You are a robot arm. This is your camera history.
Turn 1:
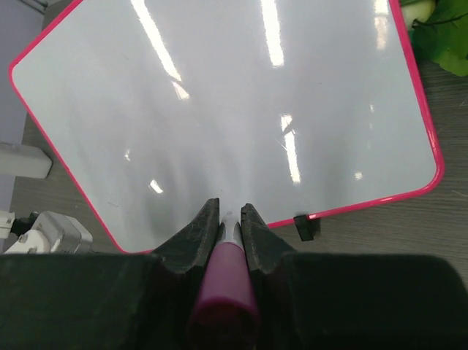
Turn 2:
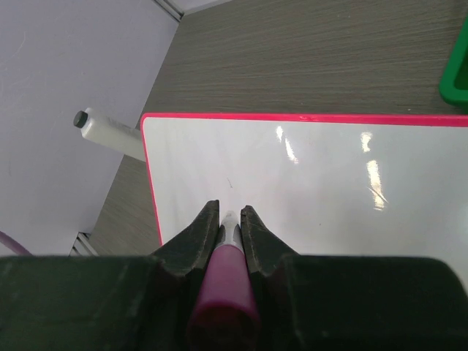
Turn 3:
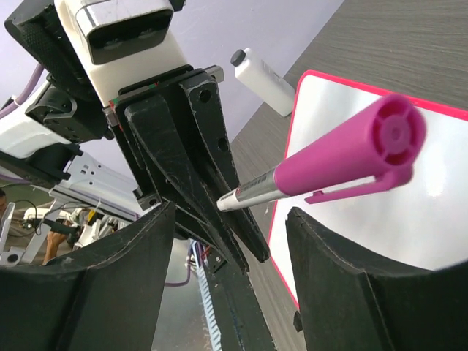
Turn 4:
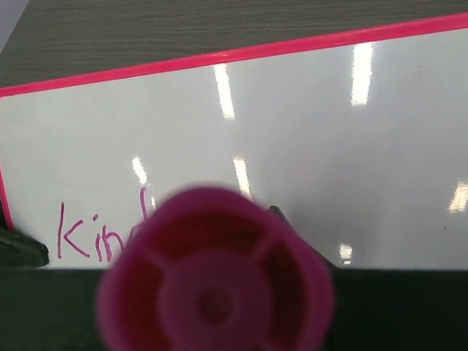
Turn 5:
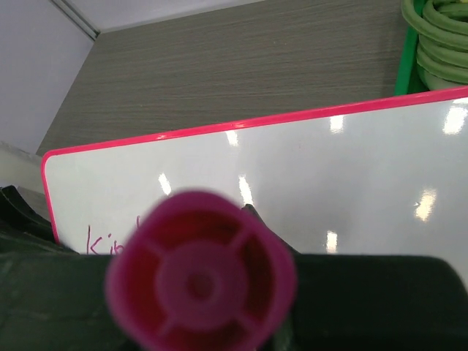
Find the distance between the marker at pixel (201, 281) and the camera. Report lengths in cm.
4 cm
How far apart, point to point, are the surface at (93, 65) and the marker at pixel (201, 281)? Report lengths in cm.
78 cm
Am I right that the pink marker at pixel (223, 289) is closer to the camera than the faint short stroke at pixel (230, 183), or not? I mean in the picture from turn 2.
Yep
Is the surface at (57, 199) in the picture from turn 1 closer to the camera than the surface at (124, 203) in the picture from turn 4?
Nope
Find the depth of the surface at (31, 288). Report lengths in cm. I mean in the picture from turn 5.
3 cm
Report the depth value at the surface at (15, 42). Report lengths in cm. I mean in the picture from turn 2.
65 cm
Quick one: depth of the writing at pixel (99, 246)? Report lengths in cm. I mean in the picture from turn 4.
23 cm
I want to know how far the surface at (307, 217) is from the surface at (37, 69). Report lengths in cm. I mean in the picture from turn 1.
35 cm
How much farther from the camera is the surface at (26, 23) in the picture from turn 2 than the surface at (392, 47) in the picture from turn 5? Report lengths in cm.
28 cm
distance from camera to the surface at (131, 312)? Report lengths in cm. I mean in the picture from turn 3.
9 cm
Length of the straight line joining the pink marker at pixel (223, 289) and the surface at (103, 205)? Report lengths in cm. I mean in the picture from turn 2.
89 cm
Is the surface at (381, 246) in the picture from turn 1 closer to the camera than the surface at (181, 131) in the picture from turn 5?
Nope
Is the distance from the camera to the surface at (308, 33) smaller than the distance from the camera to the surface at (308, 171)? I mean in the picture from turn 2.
Nope
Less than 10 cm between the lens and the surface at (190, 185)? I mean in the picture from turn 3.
Nope
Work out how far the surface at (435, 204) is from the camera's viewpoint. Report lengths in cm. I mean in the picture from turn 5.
15 cm
